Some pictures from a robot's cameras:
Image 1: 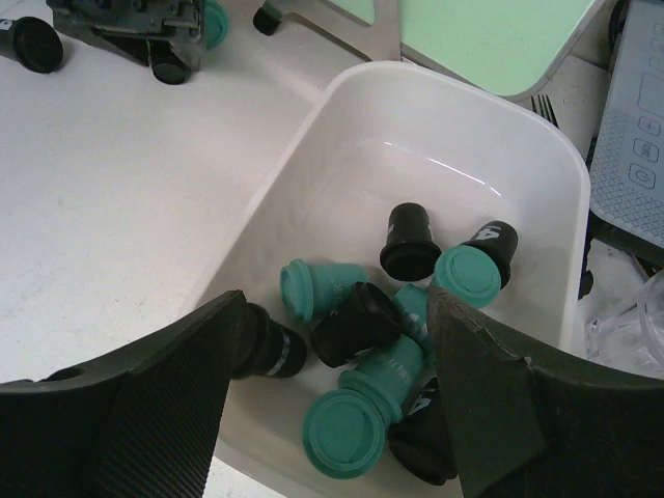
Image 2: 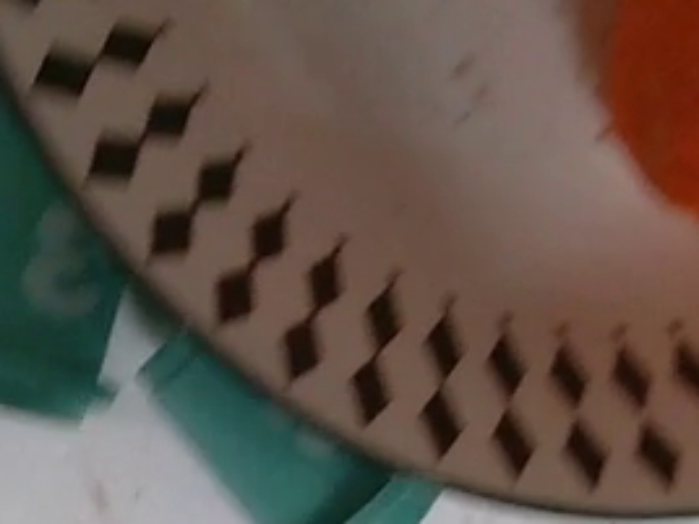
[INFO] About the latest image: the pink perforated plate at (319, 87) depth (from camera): 15.5cm.
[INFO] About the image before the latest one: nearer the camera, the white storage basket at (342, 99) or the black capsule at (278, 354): The black capsule.
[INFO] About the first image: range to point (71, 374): 7.7cm.
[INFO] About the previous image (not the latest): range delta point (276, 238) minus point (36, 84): -5.8cm.
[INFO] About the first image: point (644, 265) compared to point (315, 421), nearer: Point (315, 421).
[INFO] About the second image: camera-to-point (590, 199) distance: 16.9cm.
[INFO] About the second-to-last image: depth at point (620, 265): 28.5cm.
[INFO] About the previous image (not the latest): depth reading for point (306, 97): 32.4cm.
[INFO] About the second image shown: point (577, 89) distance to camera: 16.7cm.
